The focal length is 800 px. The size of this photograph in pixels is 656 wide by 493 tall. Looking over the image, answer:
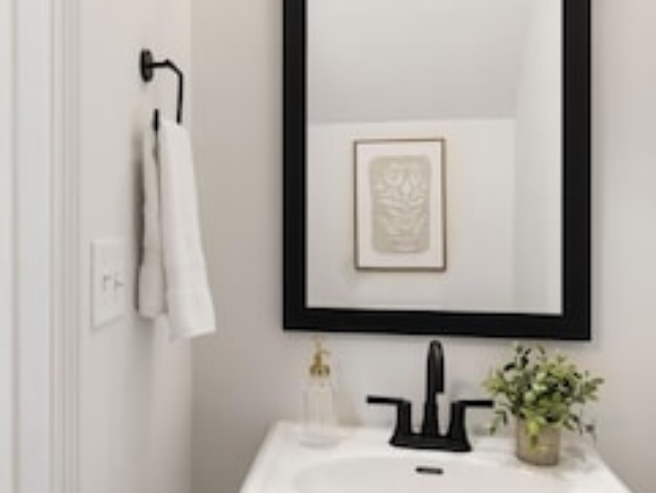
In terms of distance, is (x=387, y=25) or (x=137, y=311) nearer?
(x=137, y=311)

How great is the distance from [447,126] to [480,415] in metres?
0.58

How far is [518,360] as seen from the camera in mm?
1637

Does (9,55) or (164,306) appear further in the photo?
(164,306)

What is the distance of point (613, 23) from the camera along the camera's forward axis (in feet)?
5.37

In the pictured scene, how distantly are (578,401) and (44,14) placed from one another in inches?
46.0

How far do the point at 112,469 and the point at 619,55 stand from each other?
1.22 meters

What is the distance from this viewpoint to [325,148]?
1675mm

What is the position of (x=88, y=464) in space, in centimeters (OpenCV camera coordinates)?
(-34, 31, 111)

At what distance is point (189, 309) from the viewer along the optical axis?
1.30 metres

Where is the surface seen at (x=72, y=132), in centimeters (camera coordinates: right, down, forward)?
(-34, -15, 101)

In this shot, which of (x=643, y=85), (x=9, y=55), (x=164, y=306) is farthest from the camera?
(x=643, y=85)

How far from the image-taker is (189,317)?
129cm

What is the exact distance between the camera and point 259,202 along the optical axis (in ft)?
5.56

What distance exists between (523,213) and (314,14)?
1.92 ft

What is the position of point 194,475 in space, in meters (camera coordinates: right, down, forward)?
(-0.29, 0.49, 1.73)

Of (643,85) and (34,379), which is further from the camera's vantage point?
(643,85)

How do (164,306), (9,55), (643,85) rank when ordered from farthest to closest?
(643,85), (164,306), (9,55)

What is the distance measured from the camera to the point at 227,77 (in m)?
1.69

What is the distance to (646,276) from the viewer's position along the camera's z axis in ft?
5.40

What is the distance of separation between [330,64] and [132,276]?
640mm

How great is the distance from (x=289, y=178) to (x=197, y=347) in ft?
1.36

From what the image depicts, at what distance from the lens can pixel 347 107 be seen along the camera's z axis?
167 cm
